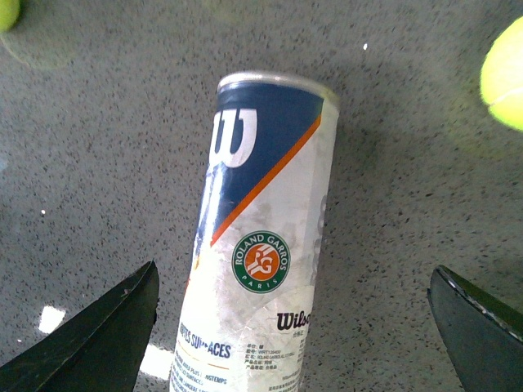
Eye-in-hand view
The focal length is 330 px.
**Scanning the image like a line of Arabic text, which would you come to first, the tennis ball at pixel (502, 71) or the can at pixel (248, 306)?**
The tennis ball

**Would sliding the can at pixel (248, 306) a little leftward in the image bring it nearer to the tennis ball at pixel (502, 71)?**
No

